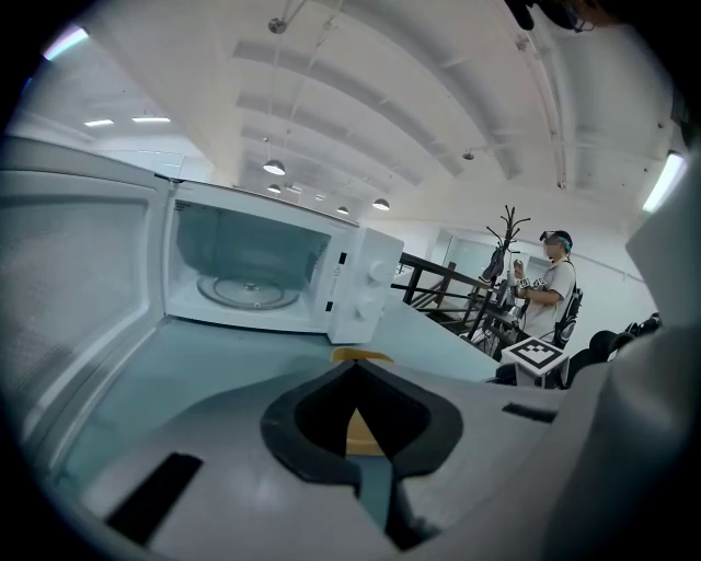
Relative to the camera, the bare turntable at pixel (250, 290) sits at a depth of 0.37 meters.
When pixel (324, 251) and pixel (457, 208) are compared by distance to the camera, the closer is pixel (324, 251).
Measured from the camera, pixel (375, 160) is 4.12 meters away.
The photo places pixel (331, 155) at a depth of 4.20 meters.
The camera is separated from pixel (278, 339) by 0.31 meters.
